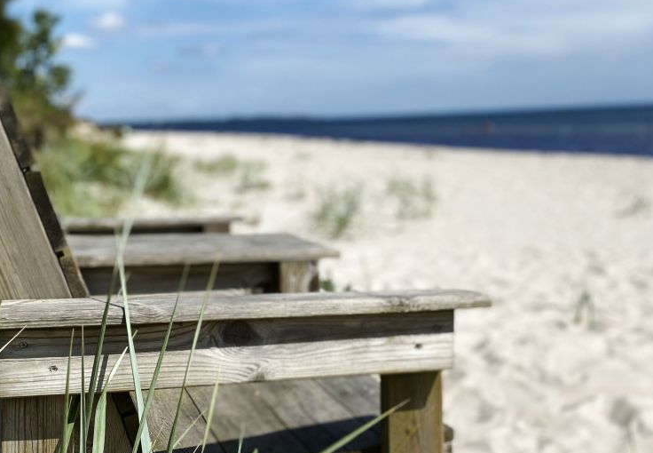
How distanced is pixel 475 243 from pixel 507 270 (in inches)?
41.9

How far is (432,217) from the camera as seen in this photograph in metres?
7.70

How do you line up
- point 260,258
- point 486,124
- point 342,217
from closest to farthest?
1. point 260,258
2. point 342,217
3. point 486,124

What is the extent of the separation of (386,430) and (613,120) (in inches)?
2207

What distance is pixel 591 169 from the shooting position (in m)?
14.0

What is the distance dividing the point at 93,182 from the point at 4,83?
3.18 m

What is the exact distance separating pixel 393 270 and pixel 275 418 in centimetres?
339

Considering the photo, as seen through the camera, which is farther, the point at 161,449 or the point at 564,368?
the point at 564,368

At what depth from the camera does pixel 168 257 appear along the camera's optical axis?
236 cm

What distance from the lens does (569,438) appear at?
103 inches

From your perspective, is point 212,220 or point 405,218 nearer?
point 212,220

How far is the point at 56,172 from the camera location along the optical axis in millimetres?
5966

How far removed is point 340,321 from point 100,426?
0.46m

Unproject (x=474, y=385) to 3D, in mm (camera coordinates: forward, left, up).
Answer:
(3122, -594, -633)

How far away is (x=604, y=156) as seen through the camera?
729 inches

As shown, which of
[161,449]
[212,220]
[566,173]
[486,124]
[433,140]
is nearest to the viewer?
[161,449]

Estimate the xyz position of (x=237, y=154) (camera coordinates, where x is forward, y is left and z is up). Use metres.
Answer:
(16.46, 1.85, 1.51)

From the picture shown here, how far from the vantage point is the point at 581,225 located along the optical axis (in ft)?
23.5

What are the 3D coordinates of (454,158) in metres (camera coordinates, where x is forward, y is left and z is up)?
(17.51, -2.92, 1.54)

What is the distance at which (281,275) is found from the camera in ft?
8.07

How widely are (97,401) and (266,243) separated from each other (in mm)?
1206

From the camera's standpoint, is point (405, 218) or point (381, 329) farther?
point (405, 218)

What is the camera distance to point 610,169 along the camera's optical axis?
1382 centimetres
